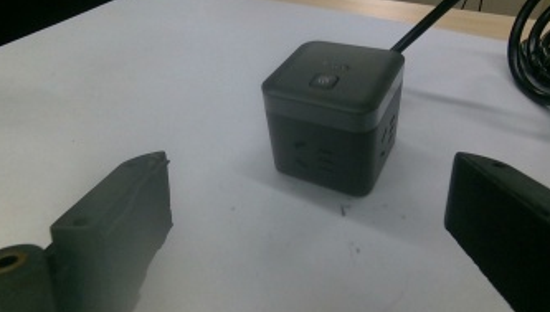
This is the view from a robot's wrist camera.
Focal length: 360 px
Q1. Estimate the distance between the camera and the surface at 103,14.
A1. Estimated at 46.7 centimetres.

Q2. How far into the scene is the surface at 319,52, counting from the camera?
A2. I'd estimate 19.5 centimetres.

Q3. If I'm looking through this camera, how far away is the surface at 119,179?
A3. About 8.2 centimetres from the camera.

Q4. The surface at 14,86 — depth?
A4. About 34.3 centimetres from the camera.

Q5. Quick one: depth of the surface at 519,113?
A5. It's about 22.4 centimetres away.

